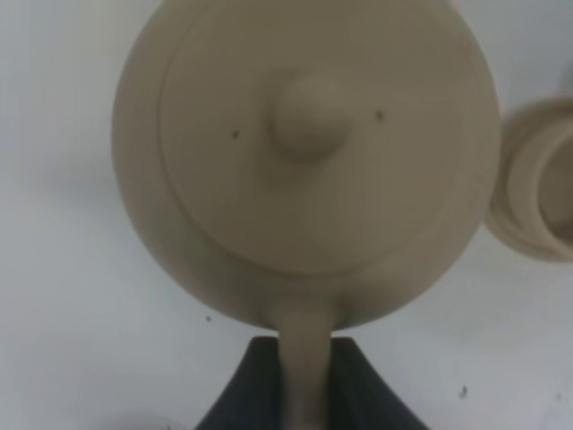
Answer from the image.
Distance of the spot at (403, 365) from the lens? 10.5 inches.
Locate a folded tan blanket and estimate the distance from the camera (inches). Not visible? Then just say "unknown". unknown
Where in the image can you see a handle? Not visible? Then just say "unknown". (304, 377)
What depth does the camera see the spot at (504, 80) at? 9.4 inches.
